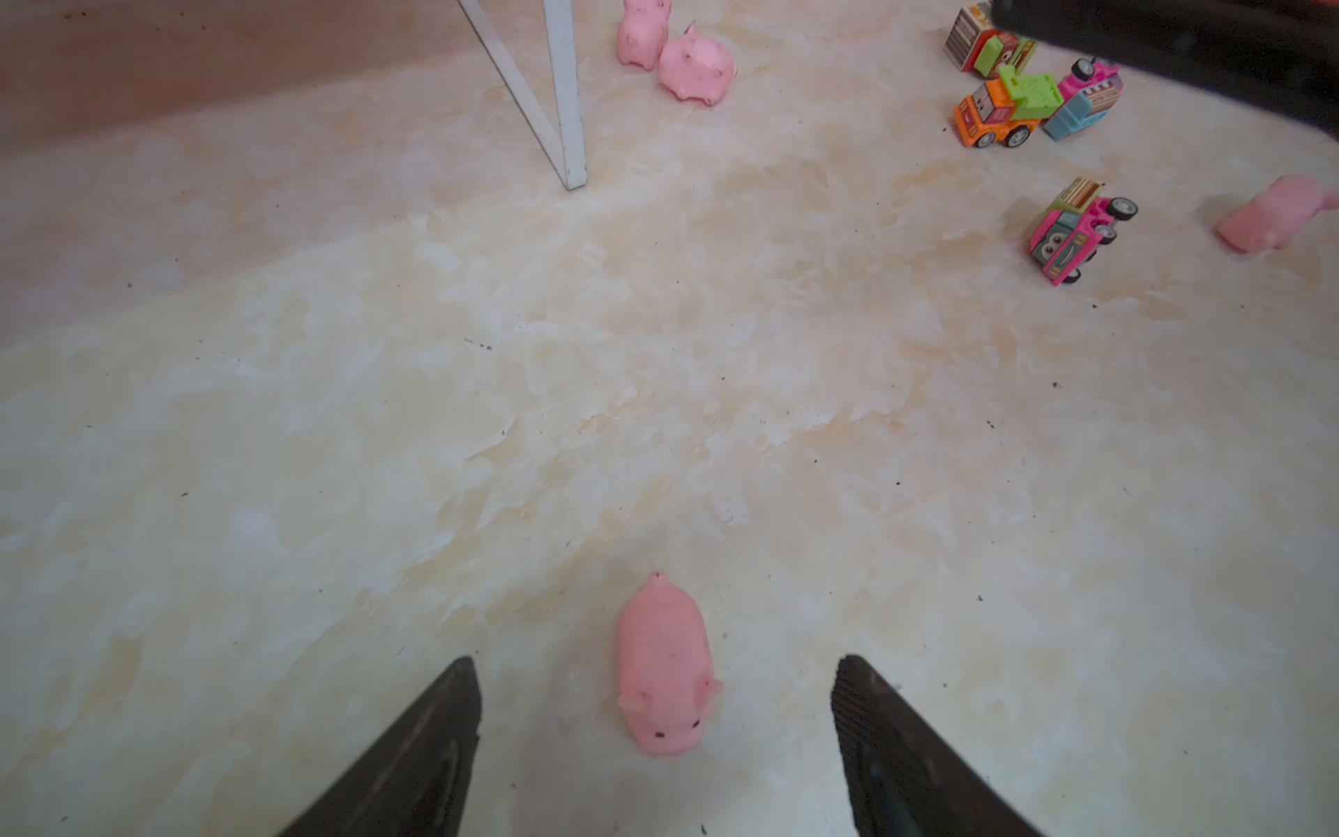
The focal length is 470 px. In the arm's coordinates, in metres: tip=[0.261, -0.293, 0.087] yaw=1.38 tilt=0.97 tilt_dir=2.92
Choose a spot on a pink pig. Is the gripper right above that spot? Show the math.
Pink pig: at (665, 690)
Where the gripper would land: (647, 681)
Offset right in the picture ≈ 0.007 m
Offset up in the picture ≈ -0.003 m
Picture right, in the arm's axes = (cos(yaw), sin(yaw)) = (cos(1.38), sin(1.38)) = (0.190, 0.982)
Picture up, in the arm's axes = (-sin(yaw), cos(yaw)) = (-0.982, 0.190)
Move = offset right × picture right + offset up × picture up = 0.007 × (0.190, 0.982) + (-0.003) × (-0.982, 0.190) = (0.004, 0.006) m
Goal = tip + move = (0.261, -0.293) + (0.004, 0.006) = (0.265, -0.287) m
Length of the move = √(0.004² + 0.006²) = 0.007 m
Lined up (within 0.02 m)? 0.007 < 0.02, so yes
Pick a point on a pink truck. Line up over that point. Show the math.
Pink truck: at (1072, 233)
Where the gripper would land: (647, 681)
Offset right in the picture ≈ 0.217 m
Offset up in the picture ≈ 0.186 m
Picture right, in the arm's axes = (cos(yaw), sin(yaw)) = (cos(1.38), sin(1.38)) = (0.190, 0.982)
Picture up, in the arm's axes = (-sin(yaw), cos(yaw)) = (-0.982, 0.190)
Move = offset right × picture right + offset up × picture up = 0.217 × (0.190, 0.982) + 0.186 × (-0.982, 0.190) = (-0.141, 0.248) m
Goal = tip + move = (0.261, -0.293) + (-0.141, 0.248) = (0.120, -0.045) m
Length of the move = √((-0.141)² + 0.248²) = 0.285 m
Lined up already (within 0.02 m)? 0.285 ≥ 0.02, so no
